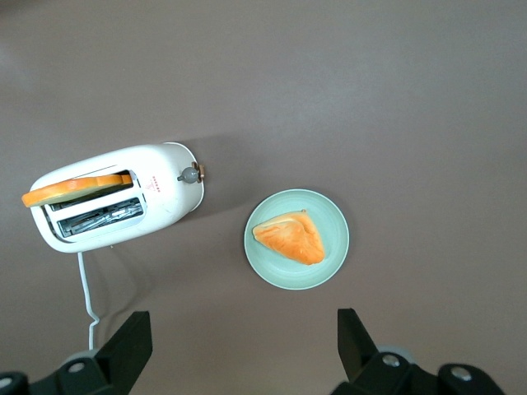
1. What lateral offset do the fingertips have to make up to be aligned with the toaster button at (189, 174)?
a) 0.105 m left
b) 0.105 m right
a
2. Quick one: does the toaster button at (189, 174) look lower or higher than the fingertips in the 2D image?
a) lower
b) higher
b
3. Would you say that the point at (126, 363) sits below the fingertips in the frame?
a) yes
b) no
a
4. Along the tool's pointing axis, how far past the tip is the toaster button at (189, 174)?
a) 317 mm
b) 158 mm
a
